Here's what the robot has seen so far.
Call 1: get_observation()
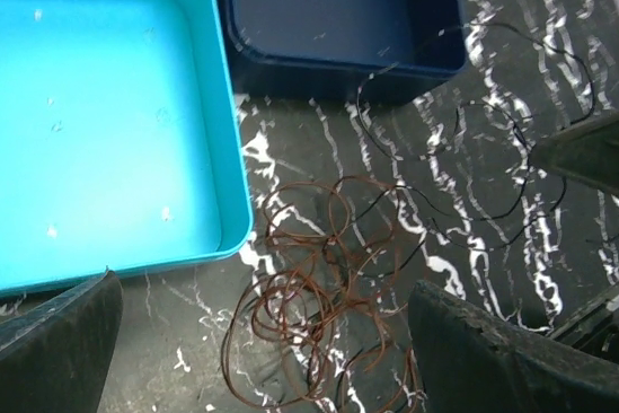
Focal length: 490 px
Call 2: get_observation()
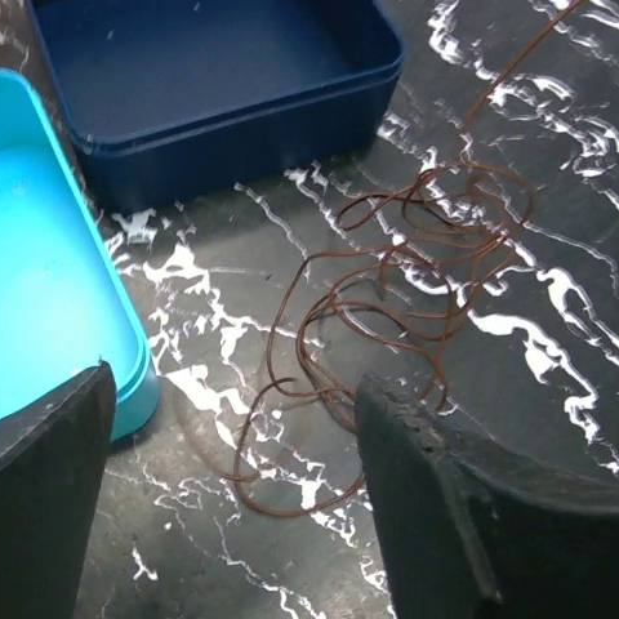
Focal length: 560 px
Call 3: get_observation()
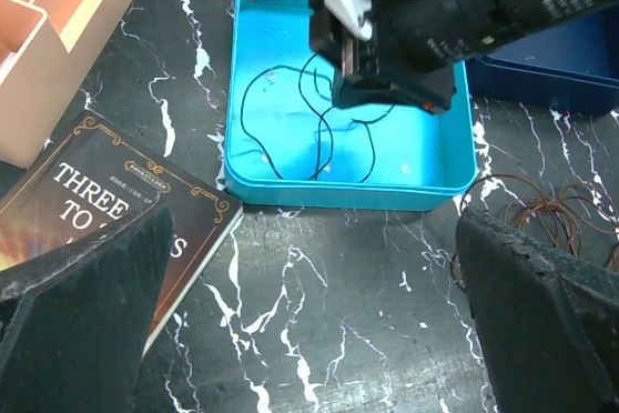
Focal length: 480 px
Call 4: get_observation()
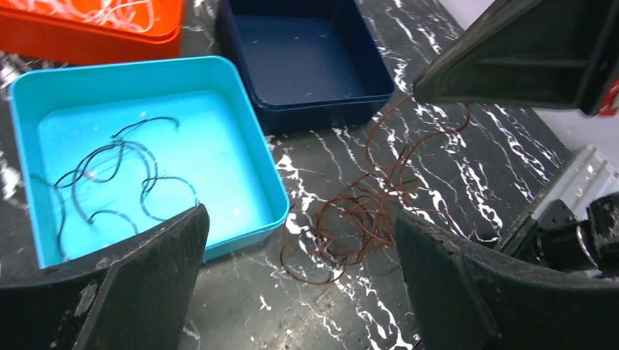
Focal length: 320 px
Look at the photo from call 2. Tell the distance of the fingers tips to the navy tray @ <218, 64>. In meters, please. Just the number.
0.275

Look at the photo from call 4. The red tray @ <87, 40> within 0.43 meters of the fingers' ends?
Yep

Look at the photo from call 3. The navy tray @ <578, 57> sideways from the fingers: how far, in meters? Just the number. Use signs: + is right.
+0.263

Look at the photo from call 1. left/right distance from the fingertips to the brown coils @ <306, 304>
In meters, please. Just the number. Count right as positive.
+0.029

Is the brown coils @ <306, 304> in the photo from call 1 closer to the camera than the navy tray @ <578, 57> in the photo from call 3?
Yep

